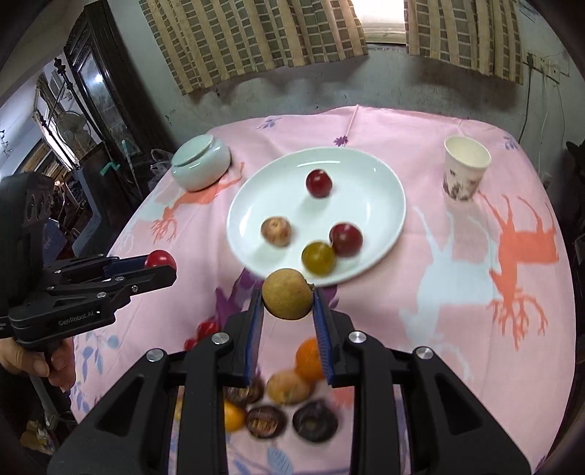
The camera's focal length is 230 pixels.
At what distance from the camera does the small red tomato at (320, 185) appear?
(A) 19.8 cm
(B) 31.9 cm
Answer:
(B)
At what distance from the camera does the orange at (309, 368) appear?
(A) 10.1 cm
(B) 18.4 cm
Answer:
(B)
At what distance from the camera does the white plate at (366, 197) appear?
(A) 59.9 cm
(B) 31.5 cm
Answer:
(B)
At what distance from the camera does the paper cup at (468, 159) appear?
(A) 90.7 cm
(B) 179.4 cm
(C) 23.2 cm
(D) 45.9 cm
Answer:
(C)
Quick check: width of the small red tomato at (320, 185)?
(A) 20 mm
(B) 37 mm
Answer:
(B)
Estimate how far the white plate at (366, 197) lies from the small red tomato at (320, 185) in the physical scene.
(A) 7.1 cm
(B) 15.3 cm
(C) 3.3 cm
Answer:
(A)
